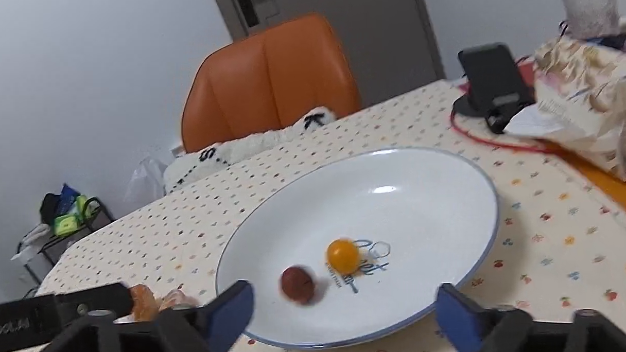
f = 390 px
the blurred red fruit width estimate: 26 mm
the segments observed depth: 299 mm
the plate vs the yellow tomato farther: the plate
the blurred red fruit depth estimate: 261 mm
